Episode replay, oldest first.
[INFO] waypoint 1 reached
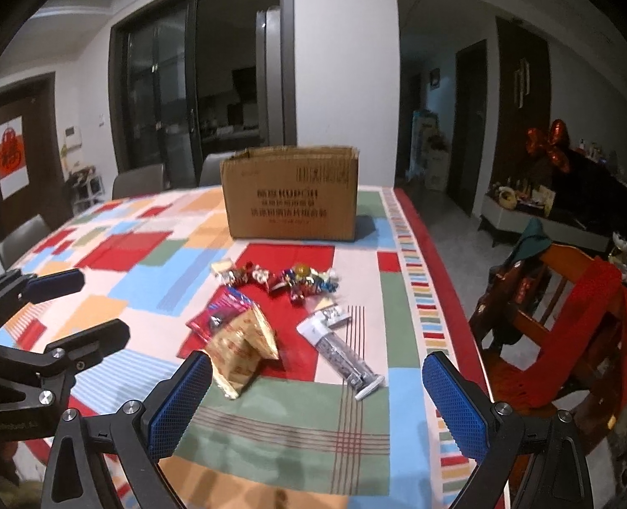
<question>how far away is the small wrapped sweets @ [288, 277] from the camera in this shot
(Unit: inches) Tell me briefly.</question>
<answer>That's 13.1 inches.</answer>
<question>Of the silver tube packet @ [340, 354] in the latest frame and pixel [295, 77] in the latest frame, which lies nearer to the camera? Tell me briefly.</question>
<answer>Closer: the silver tube packet @ [340, 354] in the latest frame</answer>
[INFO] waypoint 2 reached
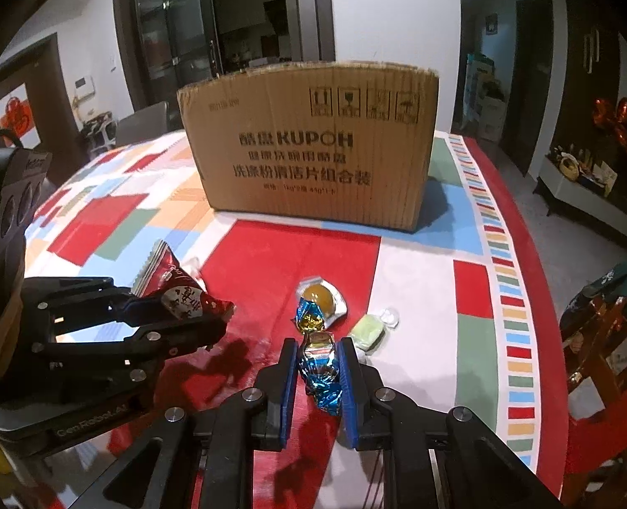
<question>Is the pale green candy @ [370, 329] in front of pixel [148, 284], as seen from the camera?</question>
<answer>nope</answer>
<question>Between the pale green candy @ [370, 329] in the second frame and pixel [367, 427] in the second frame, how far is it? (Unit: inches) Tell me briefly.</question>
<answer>4.1 inches</answer>
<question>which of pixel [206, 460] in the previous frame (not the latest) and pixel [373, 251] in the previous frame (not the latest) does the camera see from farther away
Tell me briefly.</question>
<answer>The farther one is pixel [373, 251] in the previous frame (not the latest).</answer>
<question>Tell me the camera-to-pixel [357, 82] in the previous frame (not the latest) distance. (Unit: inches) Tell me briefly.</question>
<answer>About 47.5 inches.</answer>
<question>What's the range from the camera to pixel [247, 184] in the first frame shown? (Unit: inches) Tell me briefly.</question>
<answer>Depth: 16.4 inches.</answer>
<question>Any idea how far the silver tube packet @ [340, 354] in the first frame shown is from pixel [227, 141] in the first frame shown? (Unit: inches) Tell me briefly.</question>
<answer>roughly 147.1 inches</answer>
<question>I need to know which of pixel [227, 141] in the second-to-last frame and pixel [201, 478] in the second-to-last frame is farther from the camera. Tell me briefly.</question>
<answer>Pixel [227, 141] in the second-to-last frame is further away.</answer>
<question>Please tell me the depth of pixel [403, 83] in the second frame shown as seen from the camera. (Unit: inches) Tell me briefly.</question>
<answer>Close to 5.6 inches.</answer>
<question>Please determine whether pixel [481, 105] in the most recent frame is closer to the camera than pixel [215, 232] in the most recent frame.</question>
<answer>nope</answer>
